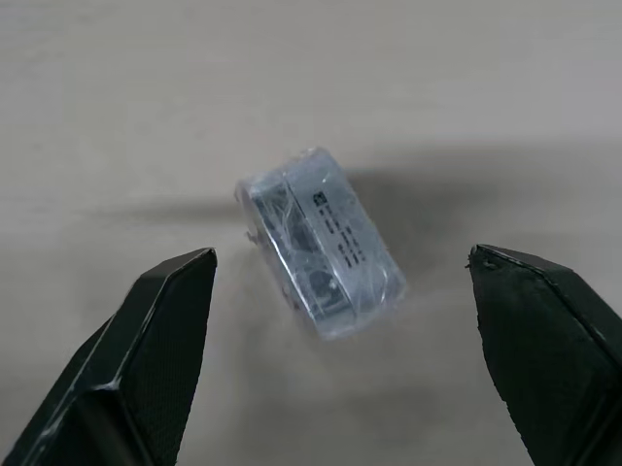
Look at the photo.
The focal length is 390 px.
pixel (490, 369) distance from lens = 0.087 m.
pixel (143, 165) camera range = 0.128 m.
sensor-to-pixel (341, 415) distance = 0.102 m.
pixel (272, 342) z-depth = 0.111 m.
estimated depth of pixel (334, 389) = 0.105 m.
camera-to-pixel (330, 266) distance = 0.095 m.
